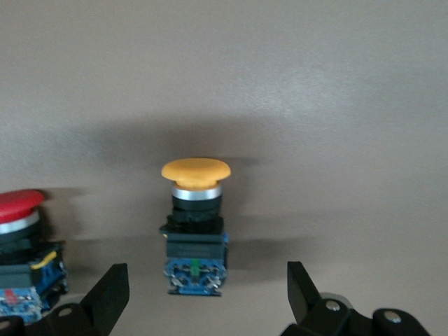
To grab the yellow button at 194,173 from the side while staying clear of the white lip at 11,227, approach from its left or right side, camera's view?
Right.

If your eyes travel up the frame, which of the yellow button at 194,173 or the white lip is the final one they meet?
The yellow button.

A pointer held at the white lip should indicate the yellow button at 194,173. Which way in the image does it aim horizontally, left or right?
Right.

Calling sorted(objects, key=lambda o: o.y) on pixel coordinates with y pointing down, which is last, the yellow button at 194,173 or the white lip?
The white lip.

